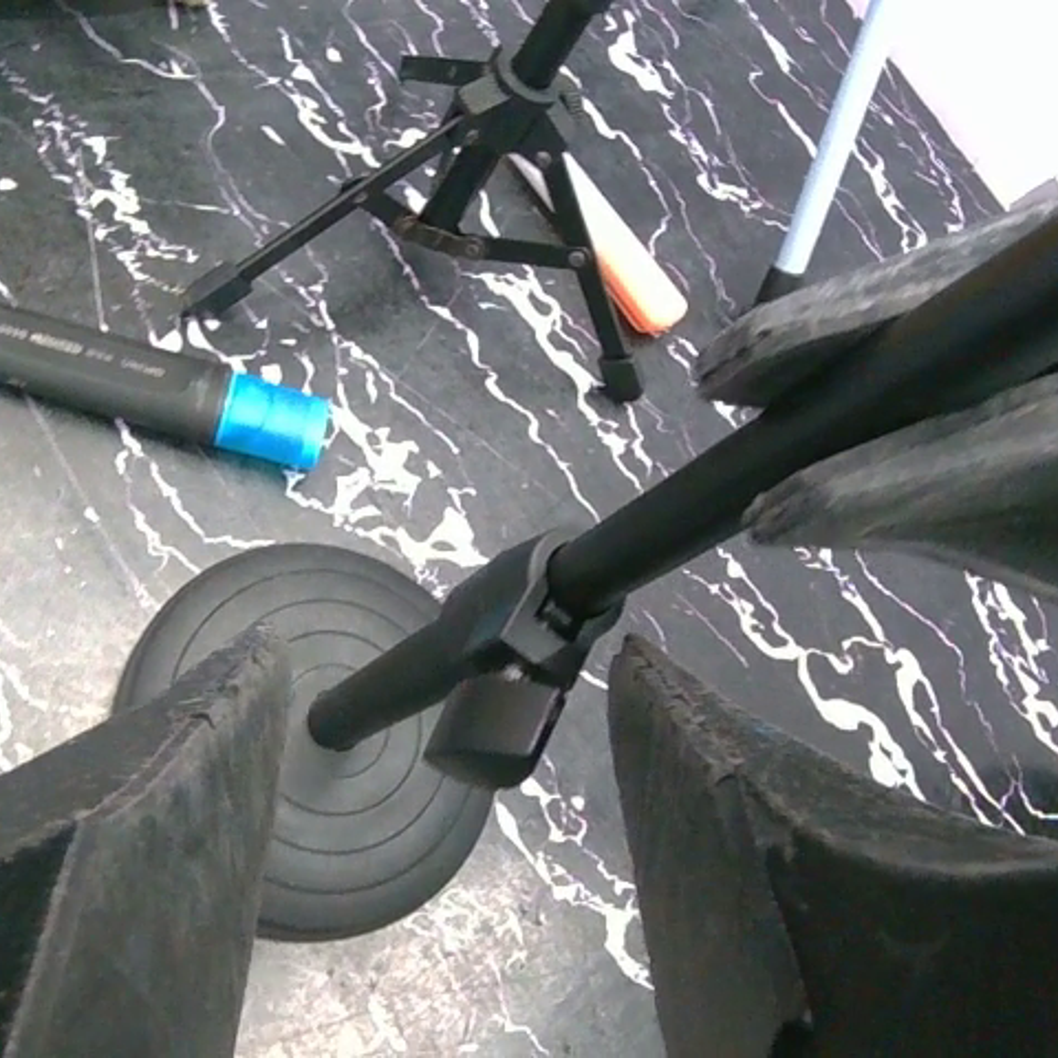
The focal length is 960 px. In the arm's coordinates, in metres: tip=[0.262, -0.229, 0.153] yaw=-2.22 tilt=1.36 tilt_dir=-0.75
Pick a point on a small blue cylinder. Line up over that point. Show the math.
Small blue cylinder: at (274, 419)
Going straight down, the gripper lands at: (232, 807)
Error right in the image ≈ -0.004 m
Error up in the image ≈ 0.115 m
Image right, in the arm's axes = (cos(yaw), sin(yaw)) = (cos(-2.22), sin(-2.22)) = (-0.605, -0.797)
Image up, in the arm's axes = (-sin(yaw), cos(yaw)) = (0.797, -0.605)
Move = error right × image right + error up × image up = -0.004 × (-0.605, -0.797) + 0.115 × (0.797, -0.605) = (0.094, -0.066) m
New position = tip + move = (0.262, -0.229) + (0.094, -0.066) = (0.356, -0.295) m
Length of the move = √(0.094² + (-0.066)²) = 0.115 m
Lined up to begin with (within 0.02 m)? 0.115 ≥ 0.02, so no
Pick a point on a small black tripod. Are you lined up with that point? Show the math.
Small black tripod: at (501, 122)
Going straight down, the gripper lands at: (232, 807)
Error right in the image ≈ 0.043 m
Error up in the image ≈ 0.202 m
Image right, in the arm's axes = (cos(yaw), sin(yaw)) = (cos(-2.22), sin(-2.22)) = (-0.605, -0.797)
Image up, in the arm's axes = (-sin(yaw), cos(yaw)) = (0.797, -0.605)
Move = error right × image right + error up × image up = 0.043 × (-0.605, -0.797) + 0.202 × (0.797, -0.605) = (0.135, -0.156) m
New position = tip + move = (0.262, -0.229) + (0.135, -0.156) = (0.397, -0.385) m
Length of the move = √(0.135² + (-0.156)²) = 0.206 m
Lined up (within 0.02 m)? 0.206 ≥ 0.02, so no
